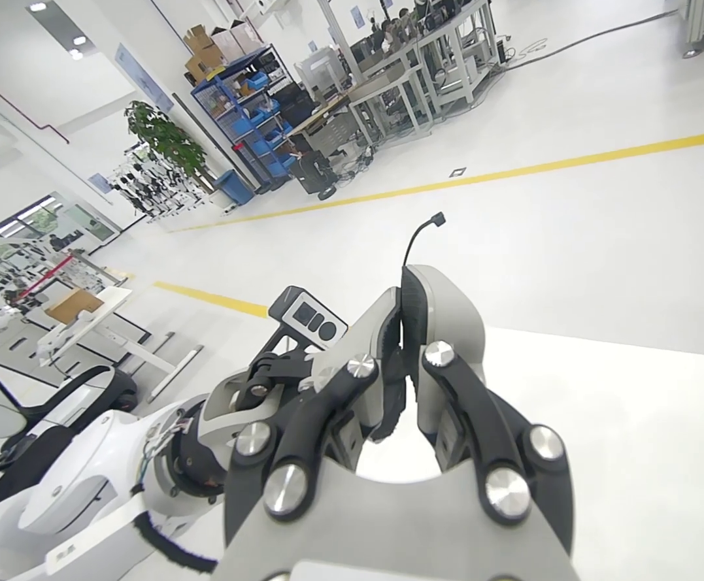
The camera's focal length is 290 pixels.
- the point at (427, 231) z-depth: 1987 millimeters.
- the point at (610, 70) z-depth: 2040 millimeters.
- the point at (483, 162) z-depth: 2199 millimeters.
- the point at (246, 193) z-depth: 5413 millimeters.
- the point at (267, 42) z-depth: 4496 millimeters.
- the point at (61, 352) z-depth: 2104 millimeters.
